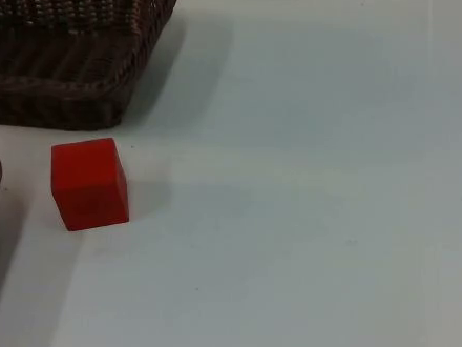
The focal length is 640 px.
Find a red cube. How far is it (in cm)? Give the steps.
Position in the image: (91, 182)
Edge pixels: (82, 142), (95, 227)
Size in pixels = √((95 − 82)² + (227 − 142)²) = 86 px
Real size ≈ 6.6 cm
Depth = focal length × real size / size in pixels = 640 × 6.6 / 86 = 49.1 cm
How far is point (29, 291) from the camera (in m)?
0.47
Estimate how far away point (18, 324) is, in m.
0.45
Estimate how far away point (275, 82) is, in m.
0.62
